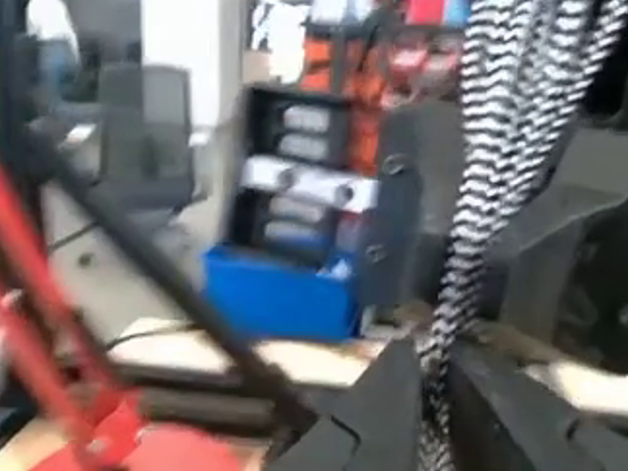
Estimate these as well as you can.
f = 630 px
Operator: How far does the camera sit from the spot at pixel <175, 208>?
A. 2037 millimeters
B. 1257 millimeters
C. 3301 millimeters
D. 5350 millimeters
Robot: C
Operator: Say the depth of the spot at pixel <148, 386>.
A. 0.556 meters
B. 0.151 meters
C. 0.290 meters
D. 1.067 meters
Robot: A
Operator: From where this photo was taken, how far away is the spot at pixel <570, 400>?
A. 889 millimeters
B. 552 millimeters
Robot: B
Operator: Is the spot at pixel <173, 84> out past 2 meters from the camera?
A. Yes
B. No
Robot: A
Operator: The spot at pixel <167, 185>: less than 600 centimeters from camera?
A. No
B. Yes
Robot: B
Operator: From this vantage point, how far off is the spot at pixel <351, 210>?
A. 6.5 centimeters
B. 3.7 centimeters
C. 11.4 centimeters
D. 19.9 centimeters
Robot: D
